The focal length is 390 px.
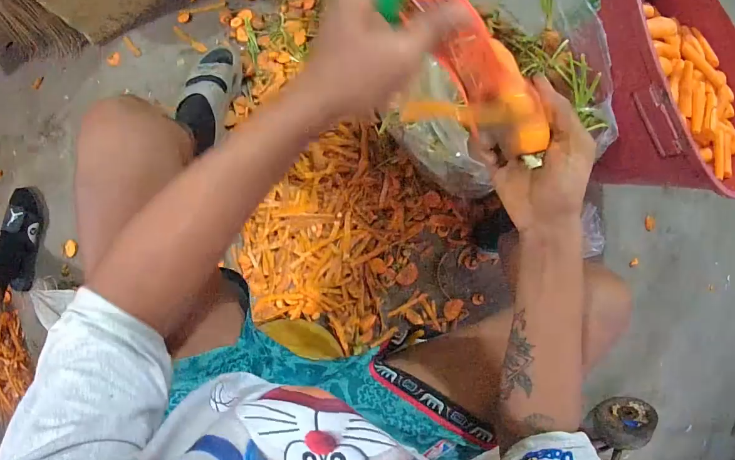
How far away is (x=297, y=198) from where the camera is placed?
2.543 ft

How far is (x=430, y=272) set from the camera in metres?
0.880

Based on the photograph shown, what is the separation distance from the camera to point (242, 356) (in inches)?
15.72

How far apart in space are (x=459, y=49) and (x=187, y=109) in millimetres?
625

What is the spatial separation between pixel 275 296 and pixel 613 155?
0.954 meters

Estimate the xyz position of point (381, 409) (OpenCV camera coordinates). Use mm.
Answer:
(17, 210, 419)

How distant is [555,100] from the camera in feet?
0.823

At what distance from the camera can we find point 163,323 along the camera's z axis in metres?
0.258

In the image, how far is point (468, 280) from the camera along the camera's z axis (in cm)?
88.9

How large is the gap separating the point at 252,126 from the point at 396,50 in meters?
0.105

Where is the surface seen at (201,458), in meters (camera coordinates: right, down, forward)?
(-0.102, 0.137, 0.189)

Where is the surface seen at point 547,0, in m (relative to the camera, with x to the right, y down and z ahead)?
(0.288, -0.376, 0.490)

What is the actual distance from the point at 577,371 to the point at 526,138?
221 millimetres

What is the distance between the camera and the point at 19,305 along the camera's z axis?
693 millimetres

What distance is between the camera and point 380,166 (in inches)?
32.06

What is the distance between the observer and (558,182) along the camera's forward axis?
0.258 metres
